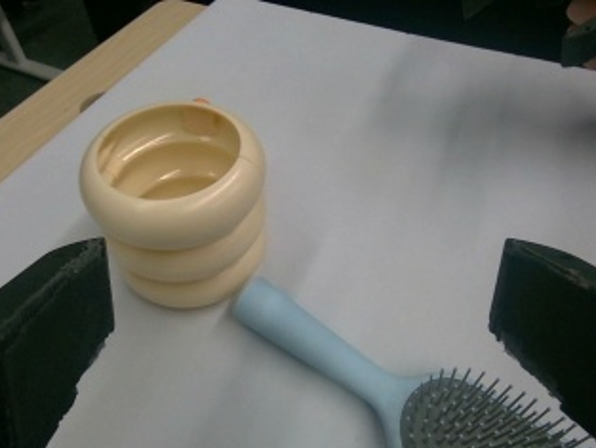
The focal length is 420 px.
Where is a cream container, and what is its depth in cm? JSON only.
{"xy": [174, 162], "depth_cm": 27.9}
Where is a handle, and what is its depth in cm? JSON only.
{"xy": [269, 311], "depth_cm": 24.5}
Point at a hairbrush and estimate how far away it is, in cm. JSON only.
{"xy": [448, 414], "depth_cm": 21.5}
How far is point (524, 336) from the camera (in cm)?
8.3
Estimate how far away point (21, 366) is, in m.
0.061
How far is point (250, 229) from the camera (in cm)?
24.5
